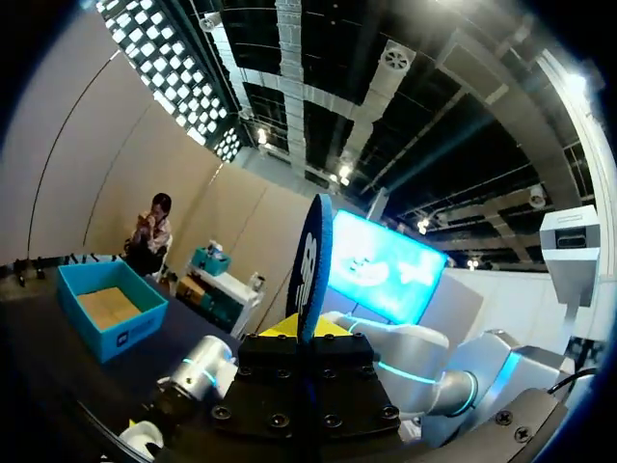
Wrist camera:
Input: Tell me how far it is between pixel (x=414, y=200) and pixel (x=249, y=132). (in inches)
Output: About 284.0 in
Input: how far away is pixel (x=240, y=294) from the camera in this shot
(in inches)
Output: About 66.8 in
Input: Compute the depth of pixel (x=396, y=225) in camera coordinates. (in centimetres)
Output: About 802.8 cm
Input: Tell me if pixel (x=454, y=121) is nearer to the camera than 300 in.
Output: Yes
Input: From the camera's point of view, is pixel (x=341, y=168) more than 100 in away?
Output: Yes
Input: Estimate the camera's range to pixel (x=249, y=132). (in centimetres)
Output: About 768.7 cm
